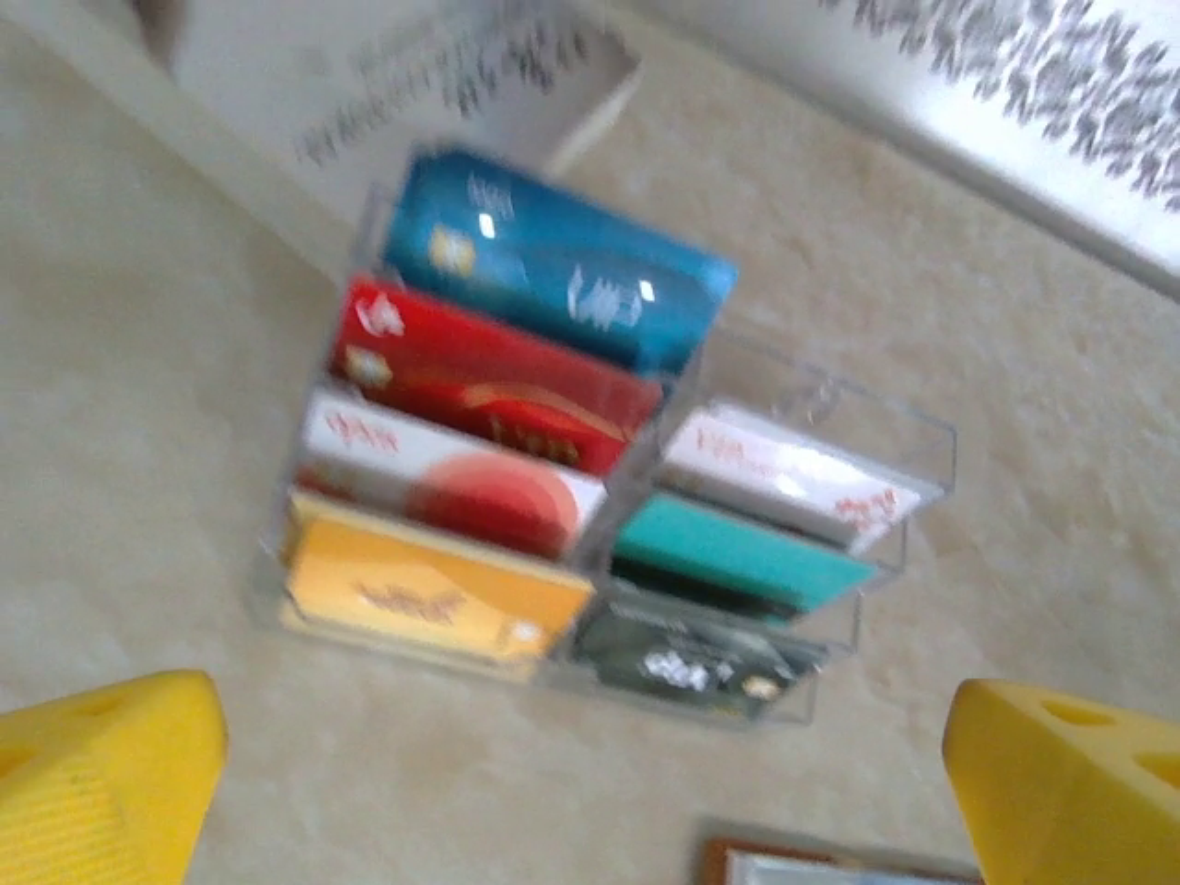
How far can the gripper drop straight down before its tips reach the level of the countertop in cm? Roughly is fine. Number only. 17
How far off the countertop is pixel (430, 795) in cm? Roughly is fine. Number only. 0
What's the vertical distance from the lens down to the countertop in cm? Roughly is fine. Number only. 26
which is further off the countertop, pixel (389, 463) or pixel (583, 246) pixel (583, 246)
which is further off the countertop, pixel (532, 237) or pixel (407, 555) pixel (532, 237)
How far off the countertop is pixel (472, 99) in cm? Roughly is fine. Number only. 4
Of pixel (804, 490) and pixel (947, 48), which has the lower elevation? pixel (947, 48)
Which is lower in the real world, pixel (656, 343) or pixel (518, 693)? pixel (518, 693)
